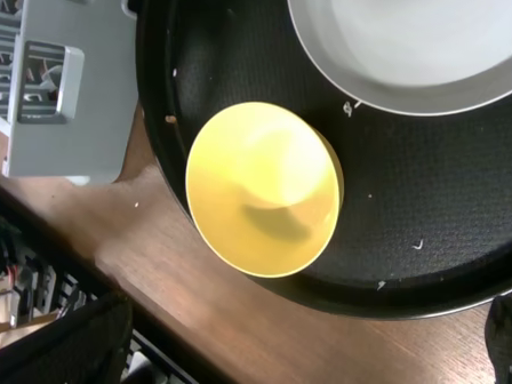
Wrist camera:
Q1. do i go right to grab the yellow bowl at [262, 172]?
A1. Nope.

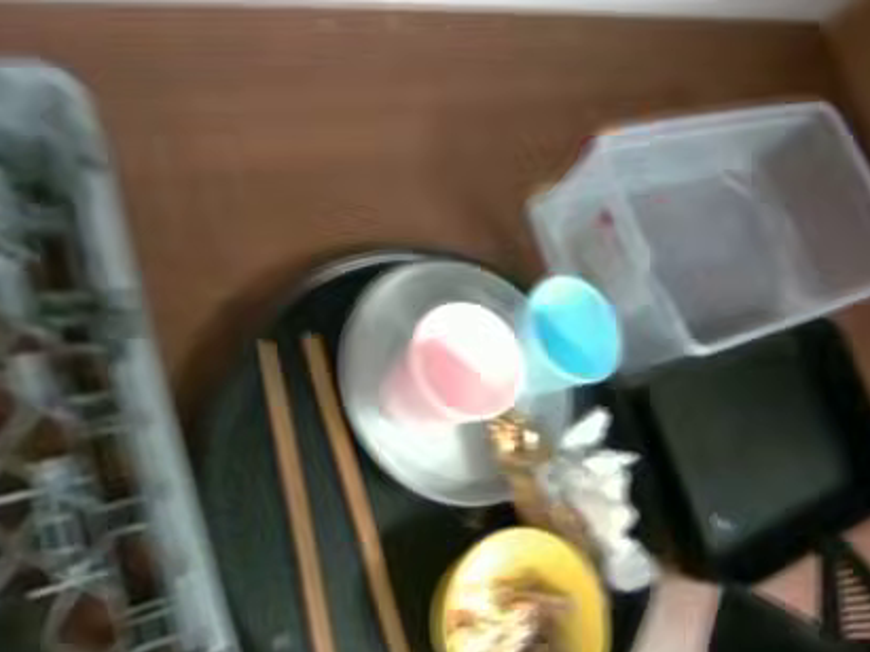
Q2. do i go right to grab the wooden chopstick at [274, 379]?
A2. Nope.

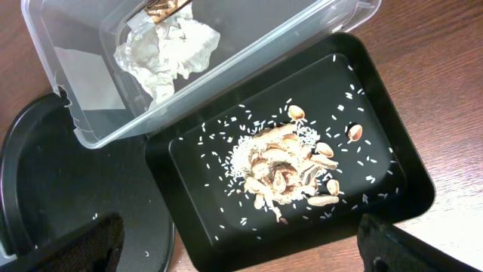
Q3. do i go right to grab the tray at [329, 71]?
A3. Yep.

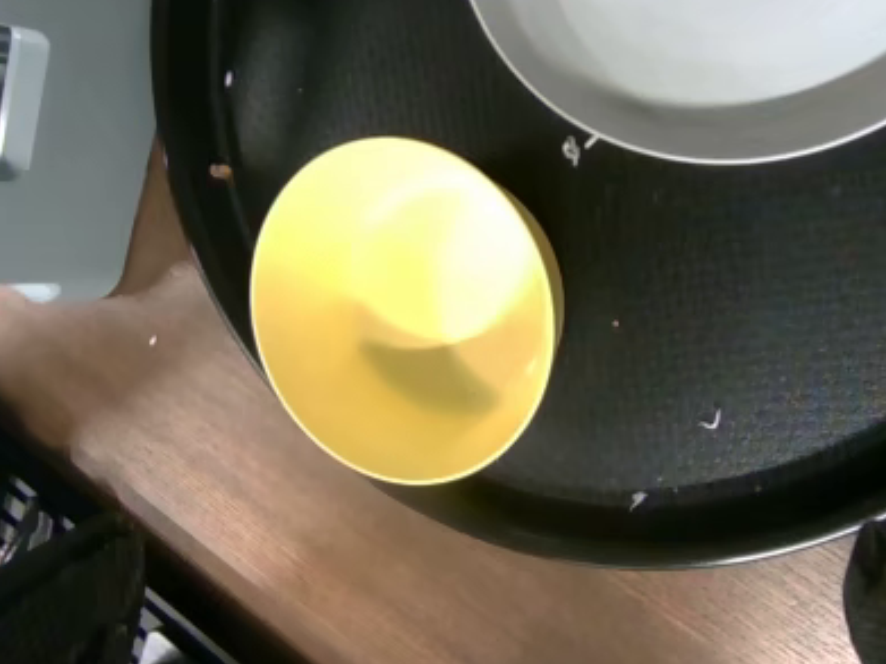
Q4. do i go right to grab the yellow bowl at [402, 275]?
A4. Nope.

